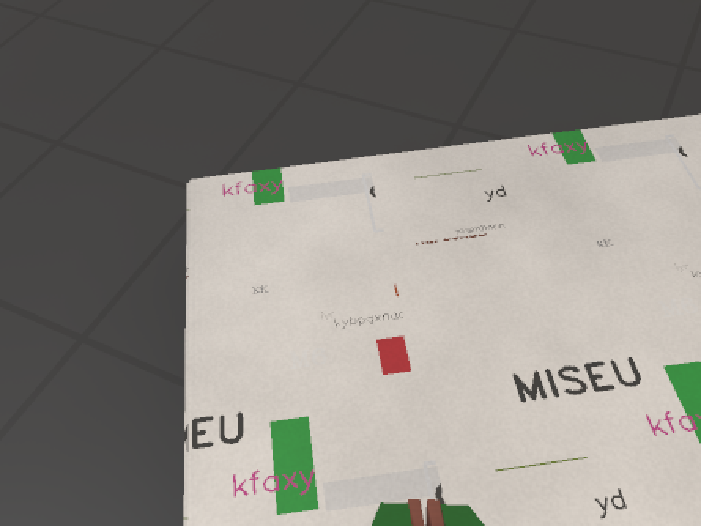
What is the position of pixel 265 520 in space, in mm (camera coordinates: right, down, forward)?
(-16, 47, 131)

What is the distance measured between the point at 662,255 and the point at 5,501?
0.521 ft

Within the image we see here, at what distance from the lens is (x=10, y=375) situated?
182 mm

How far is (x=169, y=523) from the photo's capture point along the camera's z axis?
0.16 metres

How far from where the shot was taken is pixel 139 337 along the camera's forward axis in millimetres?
188

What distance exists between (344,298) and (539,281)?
0.145 feet

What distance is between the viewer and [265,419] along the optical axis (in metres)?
0.14

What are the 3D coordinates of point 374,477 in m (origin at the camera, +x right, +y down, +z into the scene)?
(0.004, 0.041, 0.135)

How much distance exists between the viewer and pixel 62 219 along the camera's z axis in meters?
0.22

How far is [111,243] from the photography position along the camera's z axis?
21.0 centimetres

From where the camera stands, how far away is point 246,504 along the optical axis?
133mm

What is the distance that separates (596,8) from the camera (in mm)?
277

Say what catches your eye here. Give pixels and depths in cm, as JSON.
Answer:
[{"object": "book", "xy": [569, 407], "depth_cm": 14.3}]
